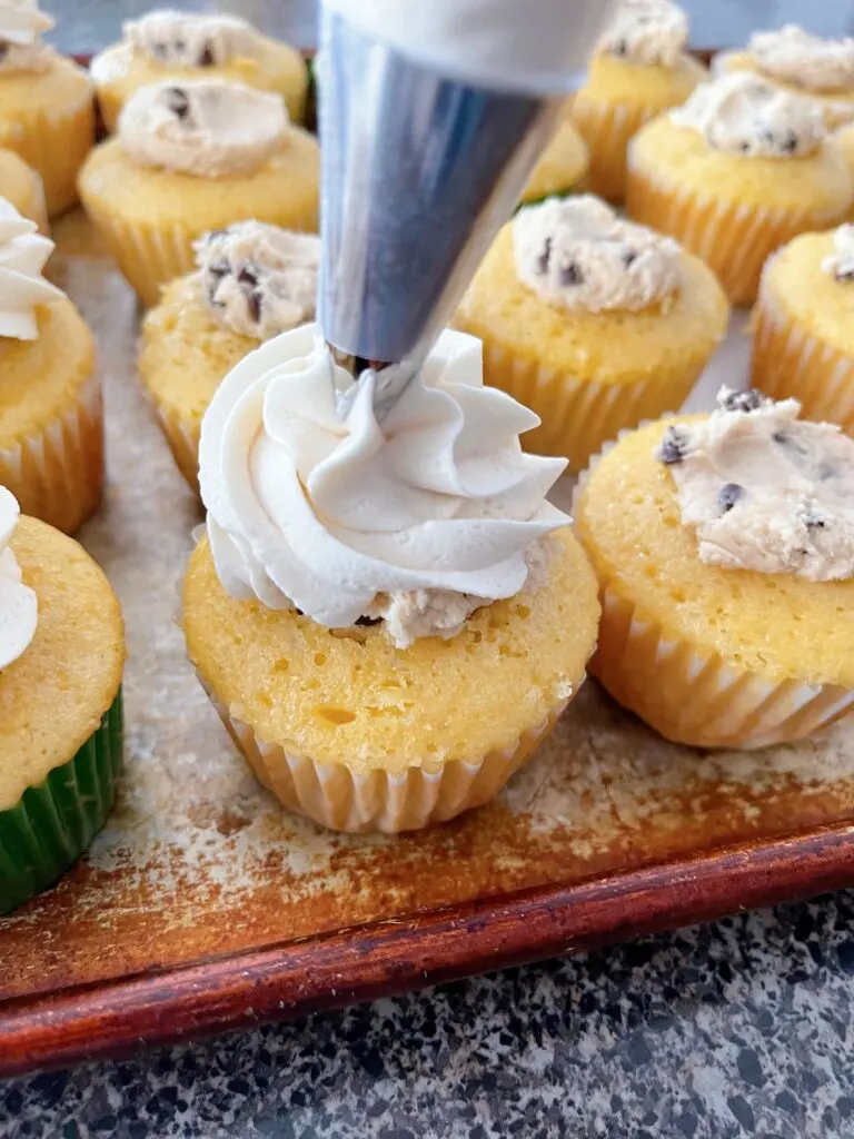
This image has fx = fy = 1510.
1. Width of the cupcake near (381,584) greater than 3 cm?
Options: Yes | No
Yes
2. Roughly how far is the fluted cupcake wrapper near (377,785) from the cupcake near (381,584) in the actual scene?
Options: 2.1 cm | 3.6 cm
3.6 cm
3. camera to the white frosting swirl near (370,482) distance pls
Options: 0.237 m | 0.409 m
0.237 m
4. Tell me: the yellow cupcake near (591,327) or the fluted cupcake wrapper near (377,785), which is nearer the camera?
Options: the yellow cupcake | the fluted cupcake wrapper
the fluted cupcake wrapper
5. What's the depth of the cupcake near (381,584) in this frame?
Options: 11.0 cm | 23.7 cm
23.7 cm
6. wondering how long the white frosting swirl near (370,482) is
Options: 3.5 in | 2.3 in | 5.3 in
2.3 in
